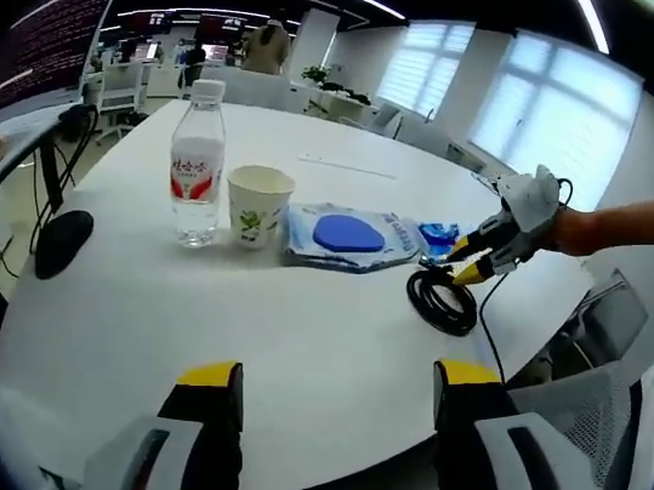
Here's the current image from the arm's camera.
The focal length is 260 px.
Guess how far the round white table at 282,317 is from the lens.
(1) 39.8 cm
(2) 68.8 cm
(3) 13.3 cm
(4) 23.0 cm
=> (4) 23.0 cm
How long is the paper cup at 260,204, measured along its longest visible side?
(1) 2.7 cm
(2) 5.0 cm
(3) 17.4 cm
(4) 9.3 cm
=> (4) 9.3 cm
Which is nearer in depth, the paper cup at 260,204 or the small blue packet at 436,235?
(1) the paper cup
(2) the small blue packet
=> (1) the paper cup
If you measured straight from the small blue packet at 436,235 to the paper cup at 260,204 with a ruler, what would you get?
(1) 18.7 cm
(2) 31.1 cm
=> (2) 31.1 cm
